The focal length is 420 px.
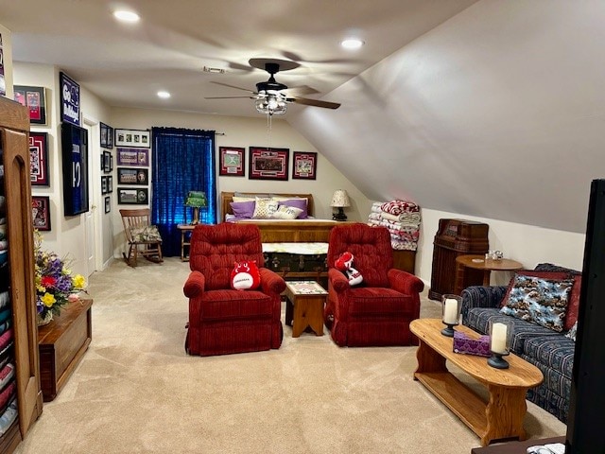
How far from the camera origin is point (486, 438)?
2.33 meters

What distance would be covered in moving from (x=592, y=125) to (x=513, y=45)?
70cm

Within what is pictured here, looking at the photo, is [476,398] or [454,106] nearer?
[476,398]

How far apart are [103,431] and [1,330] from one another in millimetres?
794

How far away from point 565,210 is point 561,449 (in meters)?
2.74

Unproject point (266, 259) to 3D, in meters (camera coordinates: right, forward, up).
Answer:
(-0.42, 4.80, -0.38)

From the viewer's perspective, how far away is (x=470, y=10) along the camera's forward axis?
2545 millimetres

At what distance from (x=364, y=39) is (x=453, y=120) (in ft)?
3.72

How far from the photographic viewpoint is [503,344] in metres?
2.39

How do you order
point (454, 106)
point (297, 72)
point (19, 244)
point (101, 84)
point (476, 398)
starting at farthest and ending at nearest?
1. point (101, 84)
2. point (297, 72)
3. point (454, 106)
4. point (476, 398)
5. point (19, 244)

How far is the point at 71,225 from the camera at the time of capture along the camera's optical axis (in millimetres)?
4688

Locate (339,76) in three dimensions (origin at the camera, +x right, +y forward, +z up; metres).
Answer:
(0.39, 4.34, 1.57)

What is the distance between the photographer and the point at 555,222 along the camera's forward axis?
3.77 m

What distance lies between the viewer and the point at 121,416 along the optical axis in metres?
2.51

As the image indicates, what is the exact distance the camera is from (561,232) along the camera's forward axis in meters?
3.76

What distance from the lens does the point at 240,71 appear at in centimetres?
426

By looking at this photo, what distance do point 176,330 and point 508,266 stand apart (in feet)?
10.5

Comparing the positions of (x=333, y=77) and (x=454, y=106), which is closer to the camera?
(x=454, y=106)

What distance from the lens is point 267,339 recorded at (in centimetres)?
348

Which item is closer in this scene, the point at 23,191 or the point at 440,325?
the point at 23,191

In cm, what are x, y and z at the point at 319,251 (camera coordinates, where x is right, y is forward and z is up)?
(20, 498, -29)

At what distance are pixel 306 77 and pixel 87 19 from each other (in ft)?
7.11

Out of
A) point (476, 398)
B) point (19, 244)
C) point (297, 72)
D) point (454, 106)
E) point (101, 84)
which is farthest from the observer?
point (101, 84)
